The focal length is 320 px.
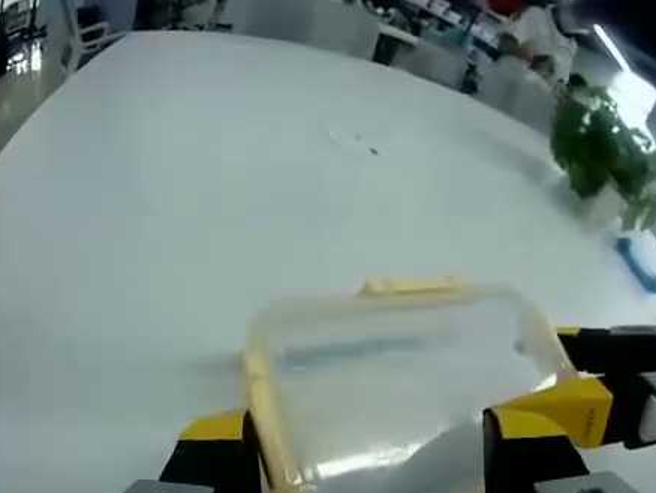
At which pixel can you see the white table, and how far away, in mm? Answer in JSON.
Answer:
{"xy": [156, 204], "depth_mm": 239}

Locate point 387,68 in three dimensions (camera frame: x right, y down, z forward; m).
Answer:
(0.166, -0.563, 0.873)

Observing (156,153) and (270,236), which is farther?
(156,153)

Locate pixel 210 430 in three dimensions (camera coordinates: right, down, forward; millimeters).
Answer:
(-42, 60, 88)

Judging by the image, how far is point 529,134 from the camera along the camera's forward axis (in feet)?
3.31

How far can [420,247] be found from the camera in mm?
295

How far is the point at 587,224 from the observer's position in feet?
1.80

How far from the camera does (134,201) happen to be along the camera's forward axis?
0.23 m

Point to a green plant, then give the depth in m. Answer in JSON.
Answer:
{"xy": [611, 150], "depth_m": 0.433}

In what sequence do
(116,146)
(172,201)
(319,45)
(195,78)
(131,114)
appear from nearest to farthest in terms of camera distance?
(172,201)
(116,146)
(131,114)
(195,78)
(319,45)

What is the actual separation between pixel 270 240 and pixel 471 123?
27.37 inches

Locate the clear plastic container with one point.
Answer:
(388, 406)

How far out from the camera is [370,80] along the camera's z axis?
0.69m

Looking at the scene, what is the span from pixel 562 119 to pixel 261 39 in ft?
2.58

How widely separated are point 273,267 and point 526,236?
36.1 cm

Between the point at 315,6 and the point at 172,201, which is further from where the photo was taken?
the point at 315,6

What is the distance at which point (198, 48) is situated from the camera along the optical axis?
0.56 meters

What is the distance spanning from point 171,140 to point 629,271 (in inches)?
36.30

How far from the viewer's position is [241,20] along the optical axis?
0.70 meters

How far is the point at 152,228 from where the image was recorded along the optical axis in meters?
0.22
